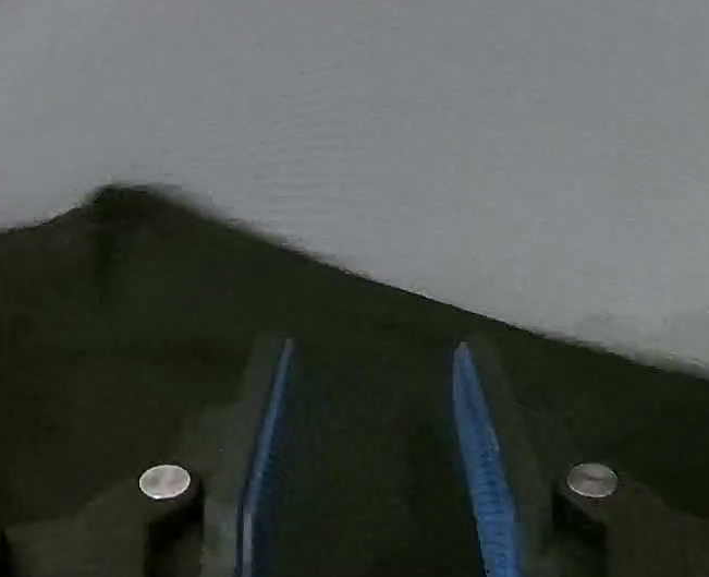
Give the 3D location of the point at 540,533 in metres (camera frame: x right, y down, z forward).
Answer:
(0.023, 0.031, 0.078)

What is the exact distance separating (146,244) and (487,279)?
5.46 inches

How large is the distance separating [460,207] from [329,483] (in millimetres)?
95

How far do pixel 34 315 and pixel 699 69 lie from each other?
0.289m

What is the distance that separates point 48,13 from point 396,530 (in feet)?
1.301

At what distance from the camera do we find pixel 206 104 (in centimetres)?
28.3

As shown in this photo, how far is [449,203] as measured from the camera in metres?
0.212

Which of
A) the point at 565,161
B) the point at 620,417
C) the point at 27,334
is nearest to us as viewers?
the point at 620,417

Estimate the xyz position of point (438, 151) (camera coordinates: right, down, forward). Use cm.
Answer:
(2.8, -4.5, 21.9)

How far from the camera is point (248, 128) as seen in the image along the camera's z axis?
26.5 cm

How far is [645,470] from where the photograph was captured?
0.160m

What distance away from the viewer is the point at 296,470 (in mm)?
206

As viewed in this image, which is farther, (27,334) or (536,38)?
(27,334)

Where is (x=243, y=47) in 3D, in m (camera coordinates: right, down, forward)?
(-0.050, -0.106, 0.281)

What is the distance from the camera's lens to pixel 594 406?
0.564ft

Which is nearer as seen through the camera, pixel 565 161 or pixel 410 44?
pixel 565 161

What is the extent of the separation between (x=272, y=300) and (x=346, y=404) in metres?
0.047

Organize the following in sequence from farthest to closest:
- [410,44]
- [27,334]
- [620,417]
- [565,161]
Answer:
[27,334], [410,44], [565,161], [620,417]

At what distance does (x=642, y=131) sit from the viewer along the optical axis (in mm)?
183

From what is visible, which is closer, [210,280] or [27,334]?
[210,280]

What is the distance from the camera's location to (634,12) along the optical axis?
19.2cm

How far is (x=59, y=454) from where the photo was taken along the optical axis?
252mm

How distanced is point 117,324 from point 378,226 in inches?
4.58
